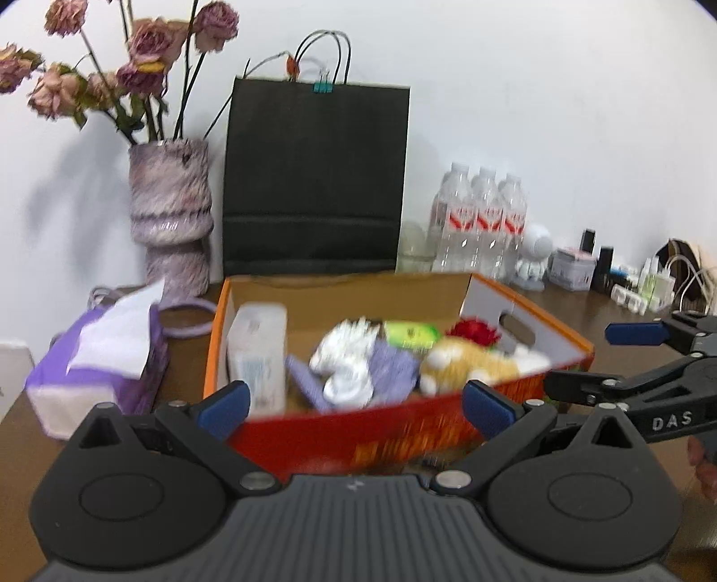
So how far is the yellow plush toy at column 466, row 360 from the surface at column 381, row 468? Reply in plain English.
The yellow plush toy at column 466, row 360 and the surface at column 381, row 468 sit about 11.5 cm from each other.
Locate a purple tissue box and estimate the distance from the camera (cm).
column 98, row 358, 19.5 cm
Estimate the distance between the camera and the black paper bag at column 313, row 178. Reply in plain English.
The camera is separated from the black paper bag at column 313, row 178 by 43.1 cm.
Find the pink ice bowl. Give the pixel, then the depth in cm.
The camera can't see the pink ice bowl from here.
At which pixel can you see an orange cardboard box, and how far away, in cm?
column 395, row 430, 20.1 cm
